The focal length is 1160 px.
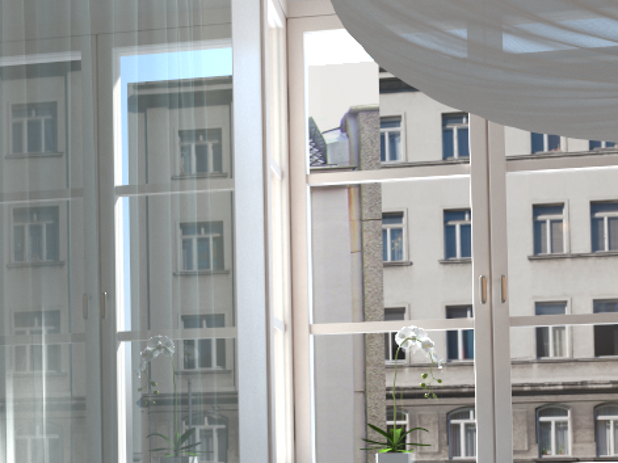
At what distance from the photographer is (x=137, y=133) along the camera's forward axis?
2.28 metres

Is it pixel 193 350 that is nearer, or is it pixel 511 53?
pixel 511 53

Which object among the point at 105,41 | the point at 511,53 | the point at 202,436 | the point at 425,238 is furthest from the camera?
the point at 425,238

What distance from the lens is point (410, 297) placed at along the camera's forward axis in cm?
6180

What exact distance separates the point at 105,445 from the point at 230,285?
1159 mm

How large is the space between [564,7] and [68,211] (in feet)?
2.67

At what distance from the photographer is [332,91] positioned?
6342 cm

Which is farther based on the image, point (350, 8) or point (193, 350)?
point (193, 350)

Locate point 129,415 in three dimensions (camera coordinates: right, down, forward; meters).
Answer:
(-0.33, 0.33, 2.09)

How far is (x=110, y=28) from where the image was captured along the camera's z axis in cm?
215

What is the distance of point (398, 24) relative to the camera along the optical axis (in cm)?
168

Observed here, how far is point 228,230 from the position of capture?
10.2ft

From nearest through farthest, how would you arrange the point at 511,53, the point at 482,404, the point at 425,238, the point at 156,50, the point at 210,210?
1. the point at 511,53
2. the point at 156,50
3. the point at 210,210
4. the point at 482,404
5. the point at 425,238

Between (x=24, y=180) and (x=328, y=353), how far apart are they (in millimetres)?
60511

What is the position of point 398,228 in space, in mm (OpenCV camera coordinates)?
(4714, -69, 62542)

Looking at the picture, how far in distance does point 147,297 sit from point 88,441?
465 mm

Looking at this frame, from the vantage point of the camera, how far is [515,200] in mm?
60336

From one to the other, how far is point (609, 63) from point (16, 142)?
2.68 ft

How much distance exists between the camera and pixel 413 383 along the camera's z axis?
60917mm

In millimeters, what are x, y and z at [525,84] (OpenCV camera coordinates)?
(311, -207, 1738)

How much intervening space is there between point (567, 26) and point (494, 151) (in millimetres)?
2588

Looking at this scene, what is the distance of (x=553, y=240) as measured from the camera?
2333 inches

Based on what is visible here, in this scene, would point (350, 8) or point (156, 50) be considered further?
point (156, 50)
